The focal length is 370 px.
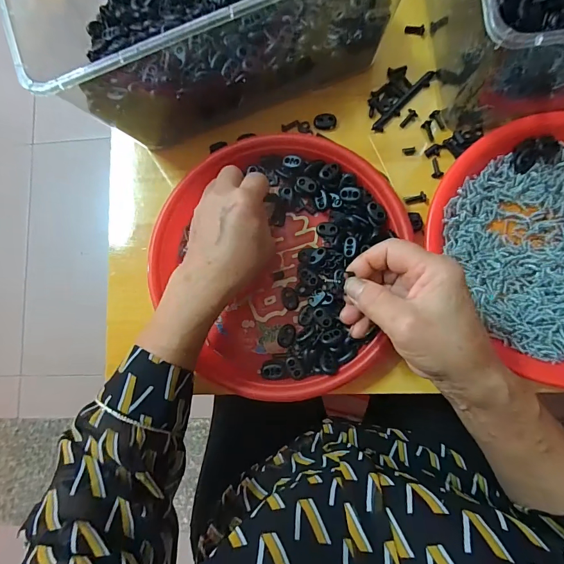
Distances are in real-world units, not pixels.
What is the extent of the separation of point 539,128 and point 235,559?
40.3 centimetres

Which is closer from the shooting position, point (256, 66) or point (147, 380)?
point (147, 380)

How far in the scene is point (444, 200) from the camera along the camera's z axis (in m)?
0.33

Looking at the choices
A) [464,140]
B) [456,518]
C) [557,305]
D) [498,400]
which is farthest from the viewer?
[464,140]

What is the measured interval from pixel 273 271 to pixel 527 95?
27.5 cm

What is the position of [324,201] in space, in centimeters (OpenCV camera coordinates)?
(4.0, -7.6, 34.7)

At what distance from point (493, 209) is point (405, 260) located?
0.15 meters

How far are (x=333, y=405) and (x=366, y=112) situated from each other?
404mm

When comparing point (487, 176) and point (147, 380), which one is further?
point (487, 176)

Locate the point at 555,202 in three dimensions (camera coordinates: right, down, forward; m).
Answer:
(0.242, -0.070, 0.329)

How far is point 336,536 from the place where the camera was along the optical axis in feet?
0.72

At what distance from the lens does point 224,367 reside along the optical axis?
34.5 cm

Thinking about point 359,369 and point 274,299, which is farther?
point 274,299

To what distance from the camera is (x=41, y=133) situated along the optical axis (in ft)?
3.42

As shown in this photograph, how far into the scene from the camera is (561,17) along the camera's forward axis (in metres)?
0.31

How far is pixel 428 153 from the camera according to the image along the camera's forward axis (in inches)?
13.93

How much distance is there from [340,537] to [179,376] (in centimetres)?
15.1

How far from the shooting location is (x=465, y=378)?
22.9 cm

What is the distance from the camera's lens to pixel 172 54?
0.31 metres

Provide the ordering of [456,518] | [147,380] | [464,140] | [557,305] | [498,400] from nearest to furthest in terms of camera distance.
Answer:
[456,518]
[498,400]
[147,380]
[557,305]
[464,140]

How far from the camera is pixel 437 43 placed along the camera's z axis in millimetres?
364

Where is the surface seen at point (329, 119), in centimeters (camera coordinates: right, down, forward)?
(4.6, -16.0, 36.4)

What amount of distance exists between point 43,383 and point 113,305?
2.634 ft
